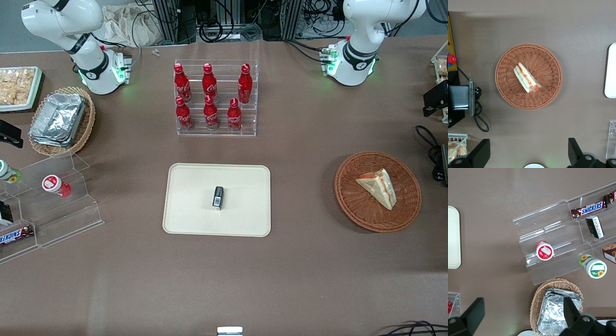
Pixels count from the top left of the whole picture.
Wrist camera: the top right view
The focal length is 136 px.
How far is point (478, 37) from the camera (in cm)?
61.2
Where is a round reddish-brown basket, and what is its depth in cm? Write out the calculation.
Pixel: (505, 88)
Edge pixels: (495, 76), (562, 76)
Size in pixels = 562 - 495 = 67 px
Actual size ≈ 29.4 cm
Distance from the camera = focal length × actual size / size in pixels = 136 × 29.4 / 67 = 59.7 cm
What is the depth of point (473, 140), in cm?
69.9
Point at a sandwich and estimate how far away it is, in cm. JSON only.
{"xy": [527, 77], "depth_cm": 54.9}
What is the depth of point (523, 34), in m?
0.616
